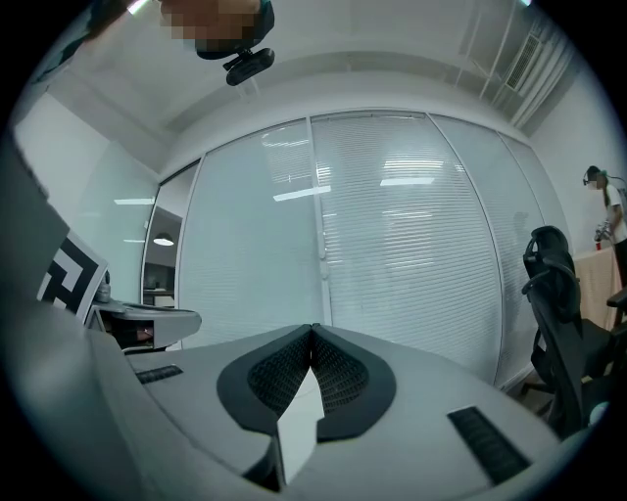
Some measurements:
<question>The point at (401, 157) — depth in m?</question>
<answer>0.788</answer>
<question>The point at (202, 252) or the point at (201, 170): which one is nearer the camera?</question>
<answer>point at (202, 252)</answer>
<question>Roughly how far is the point at (401, 157) from the point at (340, 277) in the actual scene in m?</question>
<answer>0.859</answer>
<question>I need the actual distance from the point at (201, 170) to the point at (202, 252), not the on-screen one. Answer in m.</question>
<answer>0.852</answer>
